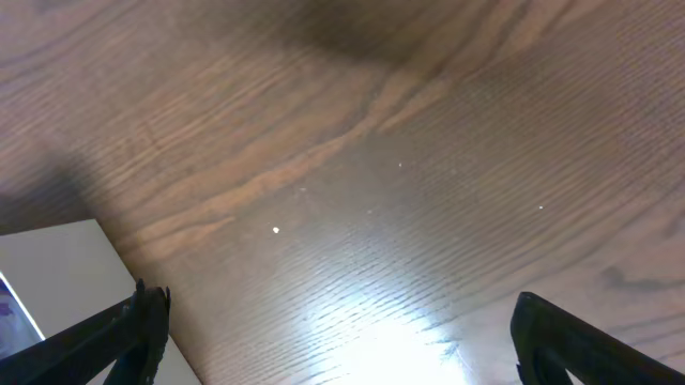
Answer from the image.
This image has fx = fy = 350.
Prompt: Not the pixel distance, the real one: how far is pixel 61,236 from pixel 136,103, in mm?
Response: 121 millimetres

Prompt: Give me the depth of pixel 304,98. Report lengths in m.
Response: 0.281 metres

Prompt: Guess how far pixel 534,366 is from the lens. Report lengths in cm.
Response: 8.5 centimetres

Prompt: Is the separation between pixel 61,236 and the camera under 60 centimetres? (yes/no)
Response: yes

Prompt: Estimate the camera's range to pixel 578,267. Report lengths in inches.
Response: 10.6 inches

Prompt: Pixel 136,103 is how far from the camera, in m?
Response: 0.295 metres

